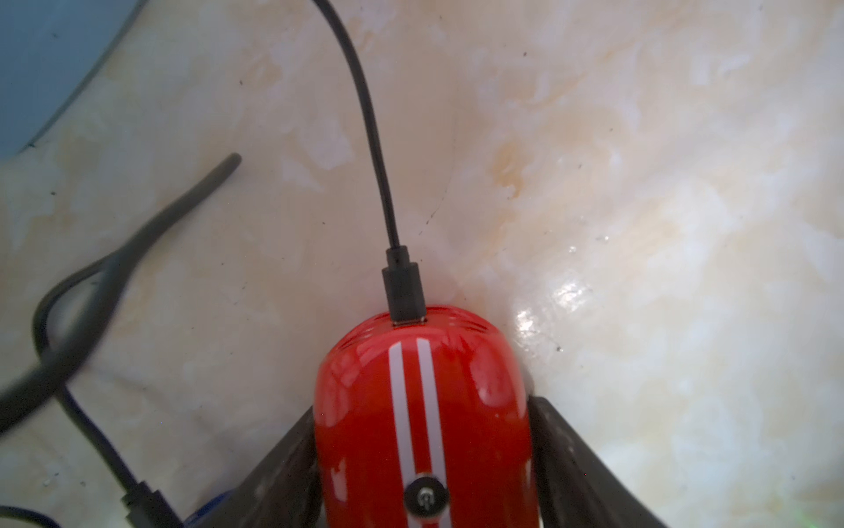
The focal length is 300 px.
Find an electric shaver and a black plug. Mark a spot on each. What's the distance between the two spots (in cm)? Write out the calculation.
Electric shaver: at (422, 412), depth ≈ 6.7 cm
Black plug: at (404, 293), depth ≈ 8.0 cm
Offset across the image ≈ 2.4 cm
Depth offset = 8.0 - 6.7 = 1.3 cm
Straight-line distance = sqrt(offset across the image^2 + depth offset^2) = sqrt(2.4^2 + 1.3^2) = 2.7 cm
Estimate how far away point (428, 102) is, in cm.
9.0
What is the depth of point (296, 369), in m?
0.099
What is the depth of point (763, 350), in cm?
9.8
